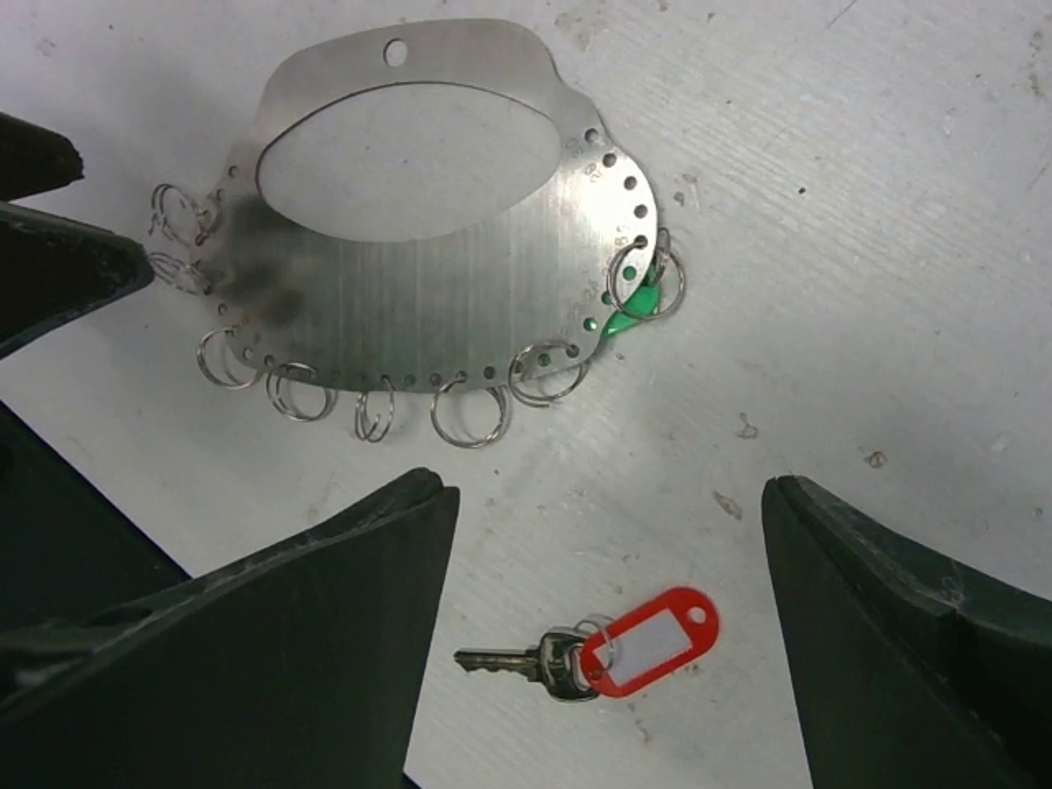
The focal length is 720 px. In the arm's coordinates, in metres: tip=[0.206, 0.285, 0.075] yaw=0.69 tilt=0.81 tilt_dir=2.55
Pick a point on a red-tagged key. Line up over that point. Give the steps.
Red-tagged key: pixel (666, 633)
Where the gripper would land: (677, 428)
Offset right in the image ≈ -0.002 m
Offset up in the image ≈ -0.064 m
Image right, in the arm's axes = (cos(yaw), sin(yaw)) = (cos(0.69), sin(0.69)) = (0.771, 0.637)
Image up, in the arm's axes = (-sin(yaw), cos(yaw)) = (-0.637, 0.771)
Move = offset right × image right + offset up × image up = -0.002 × (0.771, 0.637) + (-0.064) × (-0.637, 0.771) = (0.039, -0.051) m
Target = tip + move = (0.206, 0.285) + (0.039, -0.051) = (0.245, 0.234) m
Length of the move = √(0.039² + (-0.051)²) = 0.064 m
Lined up before moving (within 0.02 m)? 0.064 ≥ 0.02, so no
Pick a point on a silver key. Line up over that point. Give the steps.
Silver key: pixel (544, 664)
Where the gripper would land: (677, 428)
Offset right in the image ≈ -0.043 m
Offset up in the image ≈ -0.081 m
Image right, in the arm's axes = (cos(yaw), sin(yaw)) = (cos(0.69), sin(0.69)) = (0.771, 0.637)
Image up, in the arm's axes = (-sin(yaw), cos(yaw)) = (-0.637, 0.771)
Move = offset right × image right + offset up × image up = -0.043 × (0.771, 0.637) + (-0.081) × (-0.637, 0.771) = (0.018, -0.090) m
Target = tip + move = (0.206, 0.285) + (0.018, -0.090) = (0.224, 0.195) m
Length of the move = √(0.018² + (-0.090)²) = 0.092 m
Lined up before moving (within 0.02 m)? 0.092 ≥ 0.02, so no
